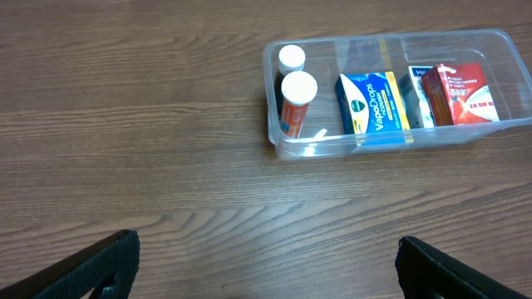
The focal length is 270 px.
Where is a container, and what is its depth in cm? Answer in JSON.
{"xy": [381, 52], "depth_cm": 35.8}
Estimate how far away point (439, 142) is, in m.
0.364
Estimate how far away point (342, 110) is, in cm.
39.5
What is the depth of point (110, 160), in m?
0.366
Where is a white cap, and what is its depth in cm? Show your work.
Location: (298, 85)
Endpoints: (286, 75), (311, 100)
Size in pixels = √((311 - 286)² + (100 - 75)²) = 35 px
True size ≈ 3.4 cm
Depth = focal length × true size / size in pixels = 270 × 3.4 / 35 = 26.2 cm
